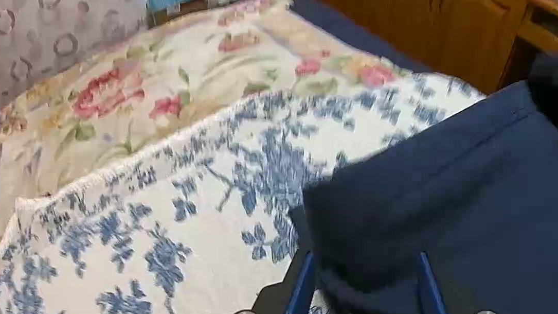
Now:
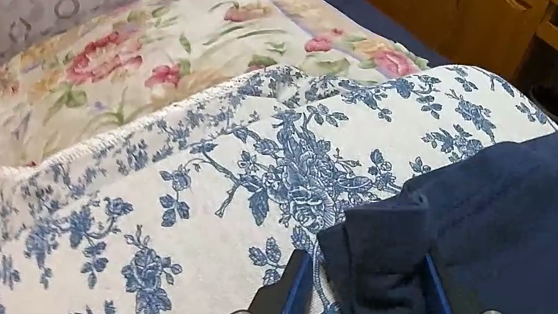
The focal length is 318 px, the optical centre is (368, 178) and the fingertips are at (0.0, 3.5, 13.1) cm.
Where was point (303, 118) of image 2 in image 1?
[282, 132]
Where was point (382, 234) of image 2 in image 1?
[350, 220]
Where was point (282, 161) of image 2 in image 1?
[266, 167]
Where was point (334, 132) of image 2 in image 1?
[307, 142]
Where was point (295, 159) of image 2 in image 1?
[276, 164]
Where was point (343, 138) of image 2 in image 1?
[314, 146]
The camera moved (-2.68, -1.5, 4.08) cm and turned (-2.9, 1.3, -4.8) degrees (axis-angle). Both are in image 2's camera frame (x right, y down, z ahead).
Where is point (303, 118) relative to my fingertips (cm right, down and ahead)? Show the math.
Match in image 1: (282, 132)
Lens distortion: small
With the camera's turn undone = (282, 132) rotated by (2.9, -1.3, 4.8) degrees = (278, 108)
Disparity in x = 278 − 303 = -25 px
Pixels from centre = 278 − 368 = -90 px
Depth = (focal length × move right − pixels from centre × move ahead) ÷ disparity = (318 × (-2.68) − (-90) × 4.08) ÷ (-25) = (-852.24 − (-367.2)) ÷ (-25) = -485.04 ÷ (-25) = 19.4 cm
Right of the camera ≈ -4.1 cm
Down from the camera ≈ -3.8 cm
Offset = (right, down, depth) − fingertips = (-4.1, -3.8, 19.4) − (0.0, 3.5, 13.1) = (-4.1, -7.3, 6.3) cm
Between the fingers? no
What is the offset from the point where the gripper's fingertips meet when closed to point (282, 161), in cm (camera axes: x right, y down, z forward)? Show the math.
Match in image 1: (266, 167)
Lens distortion: too large to triangulate
Depth ≈ 16.4 cm
Right of the camera ≈ -4.6 cm
Down from the camera ≈ -0.9 cm
Offset = (right, down, depth) − fingertips = (-4.6, -0.9, 16.4) − (0.0, 3.5, 13.1) = (-4.6, -4.4, 3.3) cm
Between the fingers? no
